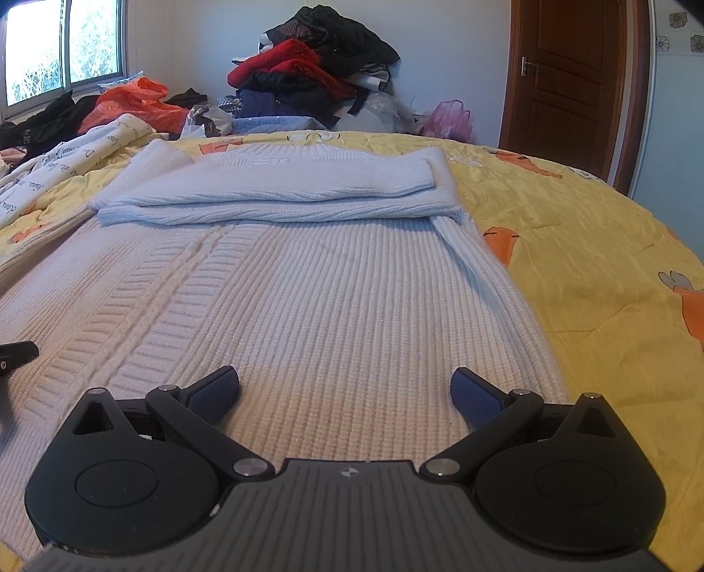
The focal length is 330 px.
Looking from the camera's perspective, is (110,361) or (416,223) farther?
(416,223)

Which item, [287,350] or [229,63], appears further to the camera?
[229,63]

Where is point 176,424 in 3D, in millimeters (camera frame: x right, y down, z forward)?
(-41, 32, 67)

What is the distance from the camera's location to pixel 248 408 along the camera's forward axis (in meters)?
0.13

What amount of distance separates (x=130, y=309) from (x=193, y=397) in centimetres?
12.1

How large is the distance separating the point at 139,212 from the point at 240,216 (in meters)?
0.11

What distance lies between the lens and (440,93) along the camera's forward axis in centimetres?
180.7

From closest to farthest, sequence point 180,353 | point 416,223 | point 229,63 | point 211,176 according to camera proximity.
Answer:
point 180,353, point 416,223, point 211,176, point 229,63

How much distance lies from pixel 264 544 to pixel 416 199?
10.72 inches

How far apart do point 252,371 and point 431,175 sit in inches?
9.55

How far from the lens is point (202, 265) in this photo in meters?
0.21

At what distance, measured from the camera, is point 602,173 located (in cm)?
170.7

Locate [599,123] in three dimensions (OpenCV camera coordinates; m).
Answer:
(1.734, -1.168, 1.516)

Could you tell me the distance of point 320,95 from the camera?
141.4cm

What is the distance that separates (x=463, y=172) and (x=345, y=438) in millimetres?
399

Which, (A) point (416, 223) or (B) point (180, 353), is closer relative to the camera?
(B) point (180, 353)

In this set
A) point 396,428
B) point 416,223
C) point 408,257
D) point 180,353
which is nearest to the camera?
point 396,428

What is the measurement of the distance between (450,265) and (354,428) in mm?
139

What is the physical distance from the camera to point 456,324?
0.562 ft

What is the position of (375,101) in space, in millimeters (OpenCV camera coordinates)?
(151, -1057, 1581)

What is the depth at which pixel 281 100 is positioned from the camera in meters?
1.37

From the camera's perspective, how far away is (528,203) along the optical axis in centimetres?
33.5

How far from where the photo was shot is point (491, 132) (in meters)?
1.87
